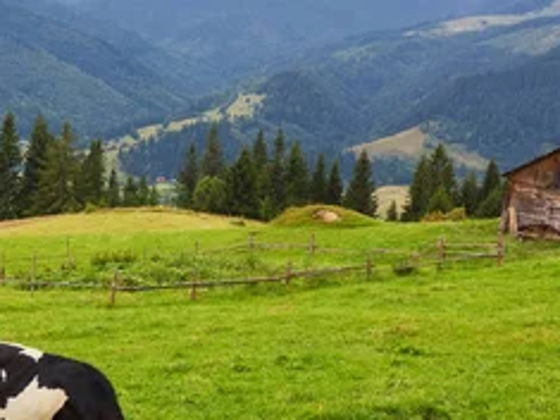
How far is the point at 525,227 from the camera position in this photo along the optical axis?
64124mm

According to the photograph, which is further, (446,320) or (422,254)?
(422,254)

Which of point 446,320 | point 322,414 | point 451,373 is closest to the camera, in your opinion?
point 322,414

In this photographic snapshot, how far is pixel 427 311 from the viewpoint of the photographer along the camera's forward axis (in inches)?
1226

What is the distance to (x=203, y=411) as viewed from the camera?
18514 millimetres

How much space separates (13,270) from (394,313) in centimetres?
2553

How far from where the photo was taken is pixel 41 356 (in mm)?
12565

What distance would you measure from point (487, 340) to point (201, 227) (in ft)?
154

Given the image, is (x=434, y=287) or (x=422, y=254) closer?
(x=434, y=287)

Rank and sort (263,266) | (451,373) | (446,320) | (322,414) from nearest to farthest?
1. (322,414)
2. (451,373)
3. (446,320)
4. (263,266)

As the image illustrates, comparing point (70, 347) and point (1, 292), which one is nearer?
point (70, 347)

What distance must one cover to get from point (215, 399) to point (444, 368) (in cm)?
690

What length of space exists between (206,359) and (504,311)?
12932mm

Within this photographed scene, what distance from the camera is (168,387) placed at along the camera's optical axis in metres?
20.3

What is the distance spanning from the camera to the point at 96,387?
12.3m

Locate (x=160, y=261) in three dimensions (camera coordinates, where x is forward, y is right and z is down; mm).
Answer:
(46493, -7357, 3185)

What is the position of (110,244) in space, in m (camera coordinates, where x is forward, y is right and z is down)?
(55.79, -12.59, 2.62)

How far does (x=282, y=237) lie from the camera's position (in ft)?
198

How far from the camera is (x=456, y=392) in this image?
20233 mm

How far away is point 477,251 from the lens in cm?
4909

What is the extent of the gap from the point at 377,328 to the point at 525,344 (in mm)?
4785

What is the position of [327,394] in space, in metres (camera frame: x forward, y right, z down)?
(19.86, 1.12, 4.70)

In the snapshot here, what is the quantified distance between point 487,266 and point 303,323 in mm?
19320
